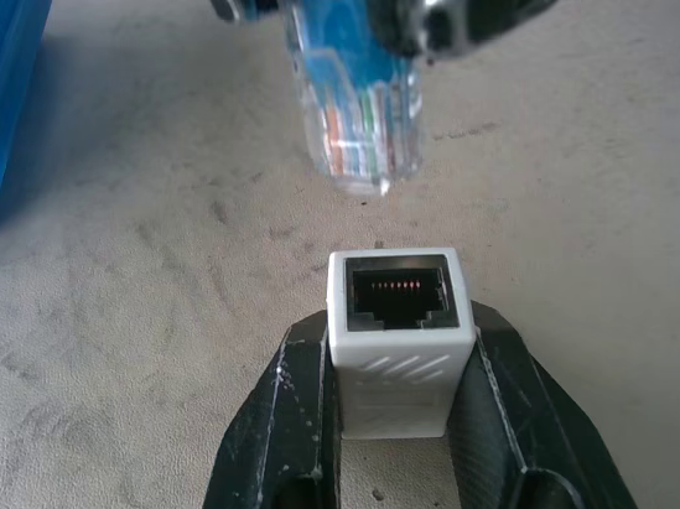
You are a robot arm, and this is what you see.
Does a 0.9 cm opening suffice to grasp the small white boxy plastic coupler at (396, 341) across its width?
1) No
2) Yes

1

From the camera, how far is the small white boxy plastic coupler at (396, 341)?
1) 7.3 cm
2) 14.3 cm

1

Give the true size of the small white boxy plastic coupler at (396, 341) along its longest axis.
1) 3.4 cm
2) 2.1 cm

1

